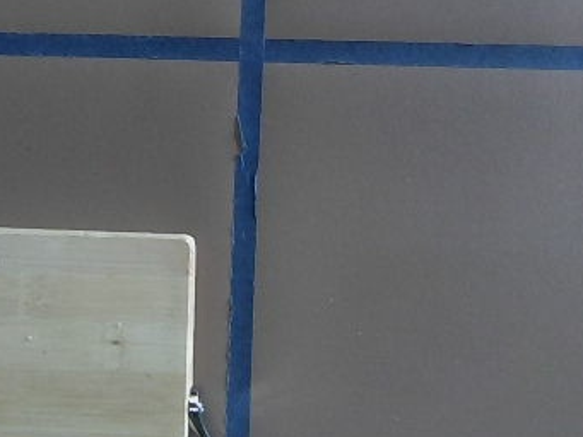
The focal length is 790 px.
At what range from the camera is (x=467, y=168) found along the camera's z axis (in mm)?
337

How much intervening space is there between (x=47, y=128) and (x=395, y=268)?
16.1 centimetres

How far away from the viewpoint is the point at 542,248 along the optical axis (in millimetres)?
340

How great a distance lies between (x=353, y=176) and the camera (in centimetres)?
33.7

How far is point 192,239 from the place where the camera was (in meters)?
0.331

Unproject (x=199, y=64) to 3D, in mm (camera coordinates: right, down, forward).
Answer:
(-40, -66, 334)

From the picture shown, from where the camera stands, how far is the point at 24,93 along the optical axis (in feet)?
1.097

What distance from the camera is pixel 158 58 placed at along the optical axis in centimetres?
33.3

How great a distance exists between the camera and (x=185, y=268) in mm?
326

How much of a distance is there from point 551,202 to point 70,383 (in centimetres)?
21.3

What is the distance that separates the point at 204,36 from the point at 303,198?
0.082 meters

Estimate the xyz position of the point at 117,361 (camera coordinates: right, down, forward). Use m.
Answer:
(-0.072, 0.058, 0.328)

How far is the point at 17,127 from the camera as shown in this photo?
0.335 metres

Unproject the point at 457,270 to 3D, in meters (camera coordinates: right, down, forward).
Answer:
(0.070, 0.022, 0.340)

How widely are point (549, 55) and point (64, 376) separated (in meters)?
0.242

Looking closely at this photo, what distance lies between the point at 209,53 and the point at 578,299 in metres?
0.187

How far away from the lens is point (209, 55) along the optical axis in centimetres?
33.3

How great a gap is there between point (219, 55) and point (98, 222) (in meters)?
0.089
